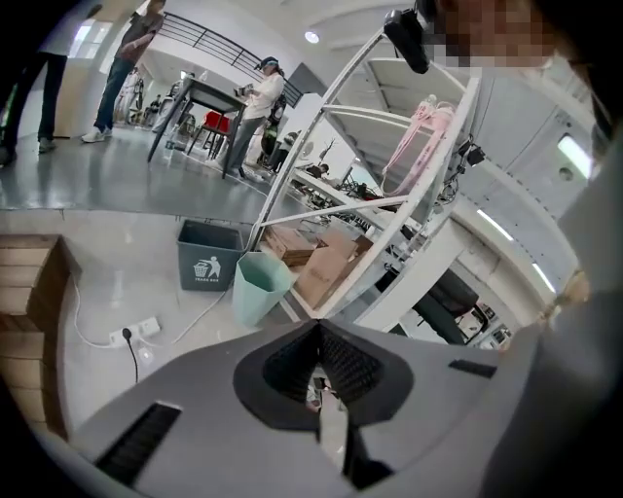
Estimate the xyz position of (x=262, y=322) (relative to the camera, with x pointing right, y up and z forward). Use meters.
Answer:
(-0.259, -0.378, 0.666)

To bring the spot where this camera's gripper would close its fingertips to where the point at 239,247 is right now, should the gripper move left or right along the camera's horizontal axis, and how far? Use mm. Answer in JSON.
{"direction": "left", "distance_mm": 341}

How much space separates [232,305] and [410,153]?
1118 mm

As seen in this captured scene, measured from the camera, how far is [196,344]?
0.408 m

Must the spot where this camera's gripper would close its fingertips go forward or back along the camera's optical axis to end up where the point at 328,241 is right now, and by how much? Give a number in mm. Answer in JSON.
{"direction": "forward", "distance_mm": 472}

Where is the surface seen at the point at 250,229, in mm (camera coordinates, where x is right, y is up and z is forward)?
(-363, 103, 799)

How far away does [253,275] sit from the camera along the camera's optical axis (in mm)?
661

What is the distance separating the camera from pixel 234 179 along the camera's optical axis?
4.739 ft

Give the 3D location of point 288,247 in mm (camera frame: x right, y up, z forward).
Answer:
(-132, -2, 752)

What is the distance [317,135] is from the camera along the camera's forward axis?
12.816 ft

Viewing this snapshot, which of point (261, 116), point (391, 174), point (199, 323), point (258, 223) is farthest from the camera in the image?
point (261, 116)

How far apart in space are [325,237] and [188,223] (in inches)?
23.90

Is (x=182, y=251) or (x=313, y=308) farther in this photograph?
(x=313, y=308)

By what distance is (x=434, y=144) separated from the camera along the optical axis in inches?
12.08

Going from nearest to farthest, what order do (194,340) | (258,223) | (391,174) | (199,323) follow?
(194,340) < (199,323) < (258,223) < (391,174)

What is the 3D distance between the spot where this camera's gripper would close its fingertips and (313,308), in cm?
58.7

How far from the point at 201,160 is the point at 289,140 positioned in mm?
3295

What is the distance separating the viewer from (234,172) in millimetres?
1664

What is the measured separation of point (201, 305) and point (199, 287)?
87mm

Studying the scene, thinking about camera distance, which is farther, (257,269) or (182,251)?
(257,269)

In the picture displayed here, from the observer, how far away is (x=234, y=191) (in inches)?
44.73

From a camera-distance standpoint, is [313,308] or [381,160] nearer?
[313,308]

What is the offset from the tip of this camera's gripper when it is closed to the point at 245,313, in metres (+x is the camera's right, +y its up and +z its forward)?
(-0.291, -0.223, 0.437)

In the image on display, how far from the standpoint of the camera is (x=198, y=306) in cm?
53.2

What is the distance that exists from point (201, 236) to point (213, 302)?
31.8 centimetres

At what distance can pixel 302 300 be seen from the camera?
675 mm

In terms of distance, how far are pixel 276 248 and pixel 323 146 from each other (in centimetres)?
427.1
